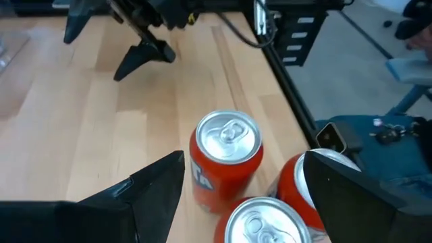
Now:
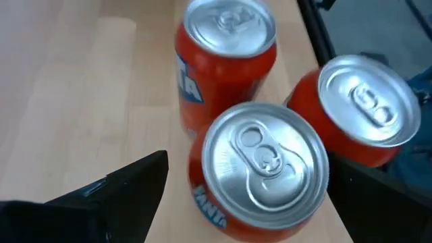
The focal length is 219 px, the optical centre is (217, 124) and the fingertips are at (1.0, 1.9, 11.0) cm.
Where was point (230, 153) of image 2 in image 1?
[242, 238]
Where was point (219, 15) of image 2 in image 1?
[219, 130]
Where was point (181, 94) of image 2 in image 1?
[195, 182]
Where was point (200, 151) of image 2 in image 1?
[223, 240]
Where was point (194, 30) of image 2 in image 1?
[204, 145]
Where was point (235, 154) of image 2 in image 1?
[245, 239]
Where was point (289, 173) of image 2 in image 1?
out of view
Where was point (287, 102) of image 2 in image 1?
[276, 185]
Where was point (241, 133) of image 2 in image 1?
[248, 223]
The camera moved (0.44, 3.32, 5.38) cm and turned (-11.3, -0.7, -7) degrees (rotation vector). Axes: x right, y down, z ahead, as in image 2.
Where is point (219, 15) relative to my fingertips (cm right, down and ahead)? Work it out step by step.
Same point in image 1: (219, 130)
Lens distortion: small
Without the rotation = (219, 130) rotated by (11.3, 0.7, 7) degrees = (224, 87)
Parallax in y = 87 − 15 = 72 px
Pixels from centre = 87 − 124 = -37 px
Depth = (focal length × move down − pixels from centre × move ahead) / parallax = (219 × 3.32 − (-37) × 5.38) / 72 = (727.08 − (-199.06)) / 72 = 926.14 / 72 = 12.9 cm
Right of the camera = (x − centre x) × depth / focal length = (219 − 217) × 12.9 / 219 = 0.1 cm
Down from the camera = (y − centre y) × depth / focal length = (15 − 124) × 12.9 / 219 = -6.4 cm
Offset = (right, down, depth) − fingertips = (0.1, -6.4, 12.9) − (1.0, 1.9, 11.0) = (-0.9, -8.3, 1.9) cm
Would the fingertips close on that exact spot? no
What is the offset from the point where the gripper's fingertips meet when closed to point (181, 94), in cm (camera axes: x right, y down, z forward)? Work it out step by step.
Same point in image 1: (195, 182)
Lens distortion: small
Without the rotation = (195, 182) rotated by (11.3, 0.7, 7) degrees = (194, 135)
Parallax in y = 135 − 94 = 41 px
Pixels from centre = 135 − 124 = 11 px
Depth = (focal length × move down − pixels from centre × move ahead) / parallax = (219 × 3.32 − 11 × 5.38) / 41 = (727.08 − 59.18) / 41 = 667.9 / 41 = 16.3 cm
Right of the camera = (x − centre x) × depth / focal length = (181 − 217) × 16.3 / 219 = -2.7 cm
Down from the camera = (y − centre y) × depth / focal length = (94 − 124) × 16.3 / 219 = -2.2 cm
Offset = (right, down, depth) − fingertips = (-2.7, -2.2, 16.3) − (1.0, 1.9, 11.0) = (-3.7, -4.1, 5.3) cm
Would the fingertips close on that exact spot? no
